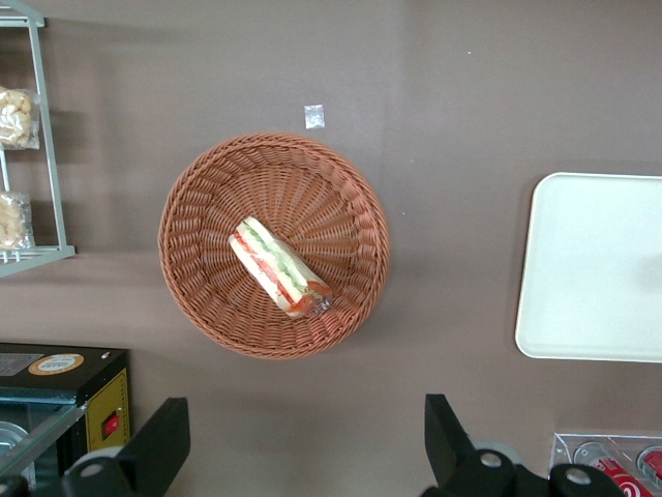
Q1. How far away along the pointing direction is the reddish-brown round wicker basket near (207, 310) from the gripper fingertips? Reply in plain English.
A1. The forward distance from the fingertips along the gripper's pointing direction to the reddish-brown round wicker basket near (207, 310) is 37.5 cm.

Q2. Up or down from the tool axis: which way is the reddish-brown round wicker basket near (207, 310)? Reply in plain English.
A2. For pointing at the reddish-brown round wicker basket near (207, 310), the required vertical shift in the end effector's frame is down.

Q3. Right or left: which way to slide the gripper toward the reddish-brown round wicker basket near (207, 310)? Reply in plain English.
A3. The side of the gripper that the reddish-brown round wicker basket near (207, 310) is on is the left.

